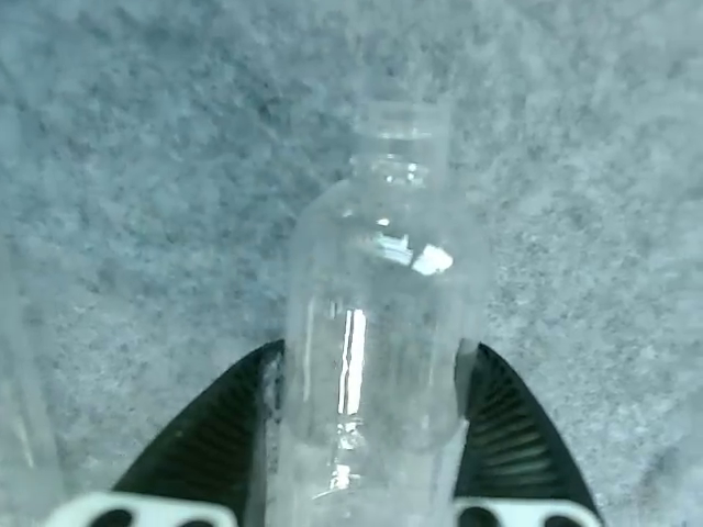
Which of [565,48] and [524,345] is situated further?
[524,345]

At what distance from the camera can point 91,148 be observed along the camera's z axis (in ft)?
0.359

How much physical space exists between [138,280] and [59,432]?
0.049 metres

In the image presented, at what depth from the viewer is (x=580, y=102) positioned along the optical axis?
0.389 feet

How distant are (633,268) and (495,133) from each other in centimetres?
5.4

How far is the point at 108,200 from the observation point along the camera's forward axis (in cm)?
11.3

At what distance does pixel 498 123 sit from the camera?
118mm

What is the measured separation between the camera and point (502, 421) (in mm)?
96

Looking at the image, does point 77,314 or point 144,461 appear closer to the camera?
point 144,461

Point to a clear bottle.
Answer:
(379, 307)

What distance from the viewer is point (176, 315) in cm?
12.4

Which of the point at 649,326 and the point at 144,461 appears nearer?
the point at 144,461

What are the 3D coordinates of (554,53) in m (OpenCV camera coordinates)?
(0.044, -0.049, 0.114)

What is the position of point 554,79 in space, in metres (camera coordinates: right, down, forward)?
(0.044, -0.043, 0.116)

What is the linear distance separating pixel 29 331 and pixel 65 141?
48mm

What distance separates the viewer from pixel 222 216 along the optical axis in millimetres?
117

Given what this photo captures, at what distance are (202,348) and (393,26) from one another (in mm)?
90

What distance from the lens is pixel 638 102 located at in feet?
0.395
